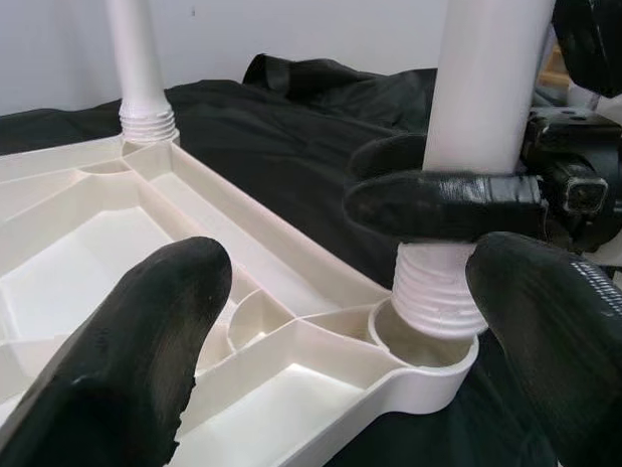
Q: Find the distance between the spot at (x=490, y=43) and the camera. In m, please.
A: 0.136 m
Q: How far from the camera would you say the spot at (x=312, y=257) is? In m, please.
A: 0.277 m
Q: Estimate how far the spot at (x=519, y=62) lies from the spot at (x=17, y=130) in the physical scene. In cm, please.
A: 48.6 cm
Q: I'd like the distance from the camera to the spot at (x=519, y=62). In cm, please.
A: 13.7 cm
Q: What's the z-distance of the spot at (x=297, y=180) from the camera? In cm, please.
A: 41.1 cm
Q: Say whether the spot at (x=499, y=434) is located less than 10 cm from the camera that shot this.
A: Nope
